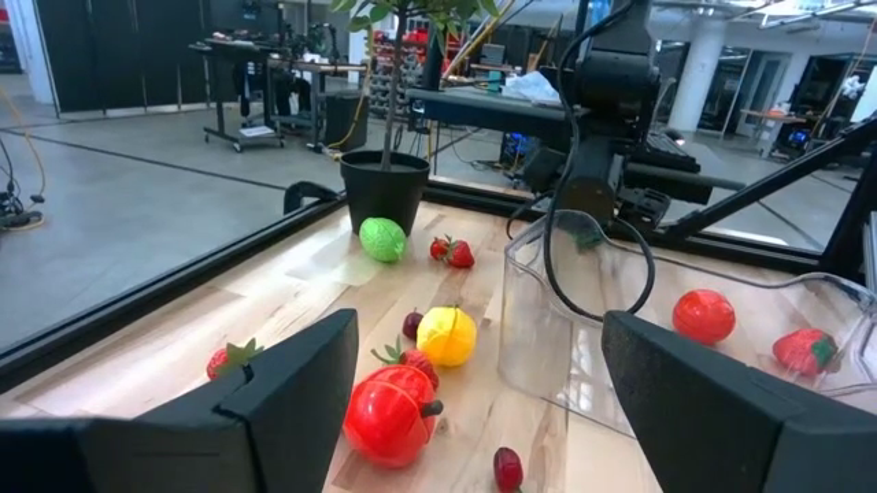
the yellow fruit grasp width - 49 millimetres
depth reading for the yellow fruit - 361 millimetres
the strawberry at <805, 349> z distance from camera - 411 millimetres
